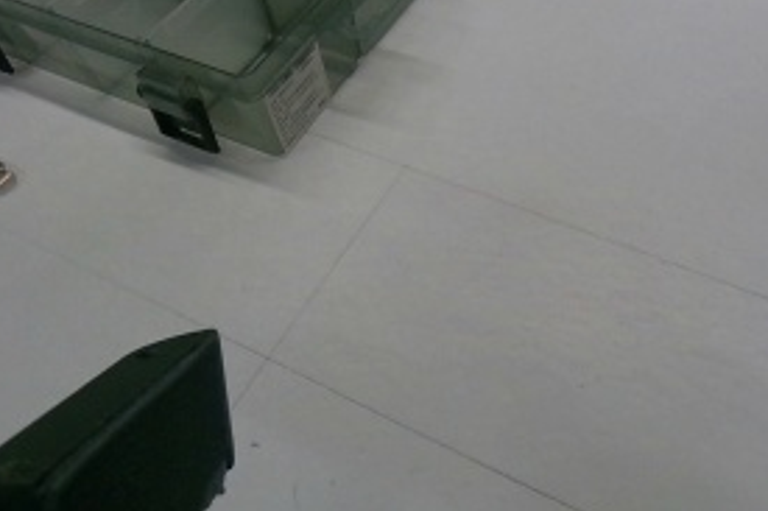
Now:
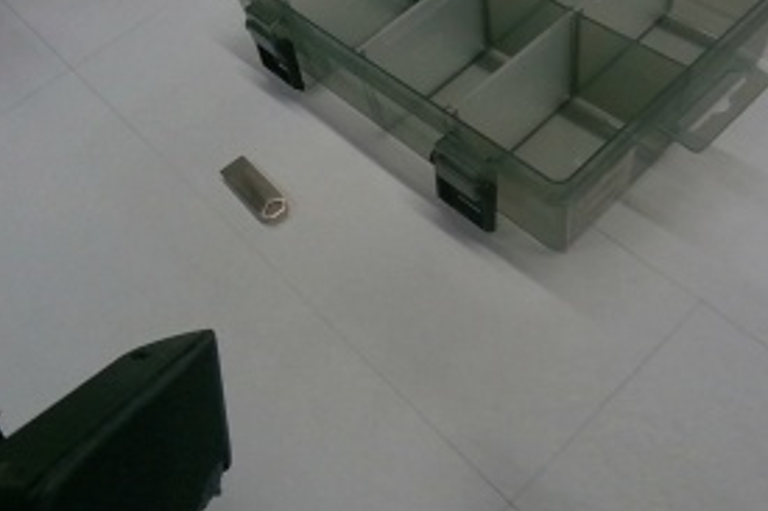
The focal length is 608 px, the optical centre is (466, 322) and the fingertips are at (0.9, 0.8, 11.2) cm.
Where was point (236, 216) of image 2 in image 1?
out of view
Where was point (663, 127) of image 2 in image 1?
[334, 26]
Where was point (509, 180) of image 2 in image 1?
[211, 92]
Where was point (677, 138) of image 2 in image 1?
[354, 38]
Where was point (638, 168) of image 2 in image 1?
[336, 78]
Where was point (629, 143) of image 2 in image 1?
[308, 45]
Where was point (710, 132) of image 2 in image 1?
[373, 25]
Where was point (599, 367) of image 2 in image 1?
[328, 235]
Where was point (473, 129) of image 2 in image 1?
[167, 53]
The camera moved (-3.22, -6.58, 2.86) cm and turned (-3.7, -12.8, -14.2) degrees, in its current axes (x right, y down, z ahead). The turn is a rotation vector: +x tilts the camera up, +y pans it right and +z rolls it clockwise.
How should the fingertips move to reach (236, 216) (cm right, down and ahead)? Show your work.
Match in image 1: out of view, so can't triangulate
Depth by eye ≈ 24.3 cm
Right of the camera = (x - centre x) · depth / focal length = (236 - 466) · 24.3 / 608 = -9.2 cm
Down from the camera = (y - centre y) · depth / focal length = (216 - 322) · 24.3 / 608 = -4.2 cm
Offset = (right, down, depth) - fingertips = (-9.2, -4.2, 24.3) - (0.9, 0.8, 11.2) = (-10.1, -5.0, 13.1) cm
Between the fingers? no
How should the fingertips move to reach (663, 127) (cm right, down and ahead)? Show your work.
Match in image 1: (334, 26)
Lens distortion: small
With the camera's turn undone = (334, 26) rotated by (3.7, 12.8, 14.2) degrees = (551, -28)
Shift in y = -28 - 127 = -155 px
Pixels from centre = -28 - 322 = -350 px
Depth = (focal length · move down - pixels from centre · move ahead) / shift = (608 · (-6.58) - (-350) · 2.86) / (-155) = (-4000.64 - (-1001)) / (-155) = -2999.64 / (-155) = 19.4 cm
Right of the camera = (x - centre x) · depth / focal length = (663 - 466) · 19.4 / 608 = 6.3 cm
Down from the camera = (y - centre y) · depth / focal length = (127 - 322) · 19.4 / 608 = -6.2 cm
Offset = (right, down, depth) - fingertips = (6.3, -6.2, 19.4) - (0.9, 0.8, 11.2) = (5.4, -7.0, 8.2) cm
Between the fingers? no
